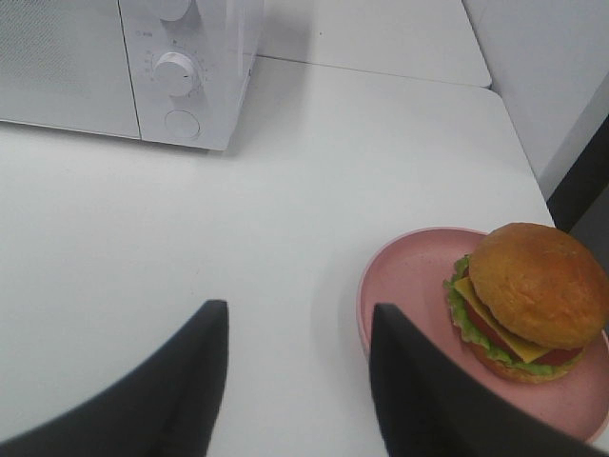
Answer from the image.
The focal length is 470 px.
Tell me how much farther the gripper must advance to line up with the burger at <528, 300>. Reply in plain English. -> 18.3 centimeters more.
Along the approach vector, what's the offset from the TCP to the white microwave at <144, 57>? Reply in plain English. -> 36.4 centimeters or so.
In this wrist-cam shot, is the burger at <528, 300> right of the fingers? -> yep
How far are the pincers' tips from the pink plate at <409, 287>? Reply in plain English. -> Approximately 31.6 centimeters.
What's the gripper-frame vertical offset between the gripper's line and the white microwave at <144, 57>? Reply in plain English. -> Looks like 4.7 centimeters up.
